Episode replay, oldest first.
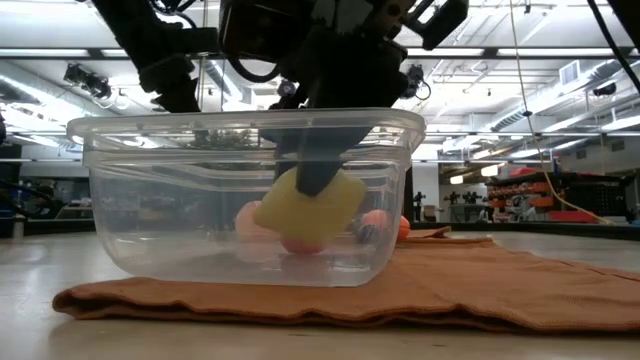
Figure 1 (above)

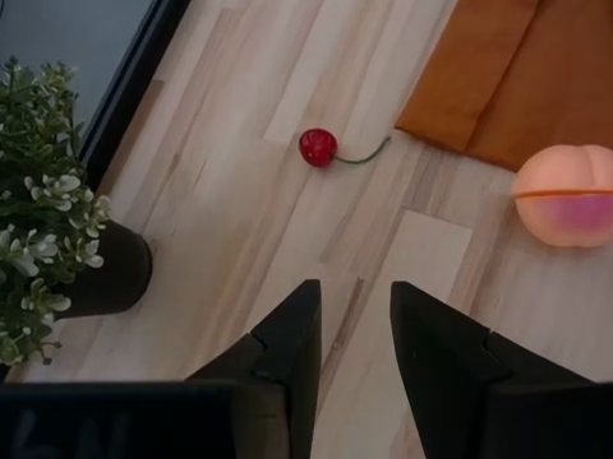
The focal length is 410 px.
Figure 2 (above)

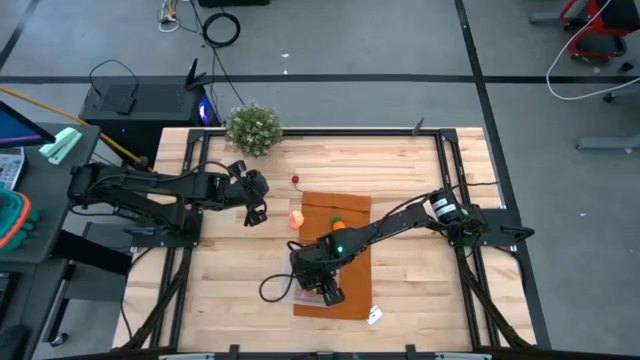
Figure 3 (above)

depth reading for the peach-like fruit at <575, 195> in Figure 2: 18.2 cm
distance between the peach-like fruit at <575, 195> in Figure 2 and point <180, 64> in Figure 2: 32.3 cm
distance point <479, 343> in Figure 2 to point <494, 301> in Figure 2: 17.6 cm
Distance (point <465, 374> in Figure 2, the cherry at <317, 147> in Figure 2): 22.4 cm
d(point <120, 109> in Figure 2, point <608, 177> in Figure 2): 35.9 cm
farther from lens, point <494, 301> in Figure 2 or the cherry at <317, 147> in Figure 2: The cherry at <317, 147> in Figure 2
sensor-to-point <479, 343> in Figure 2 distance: 6.9 cm
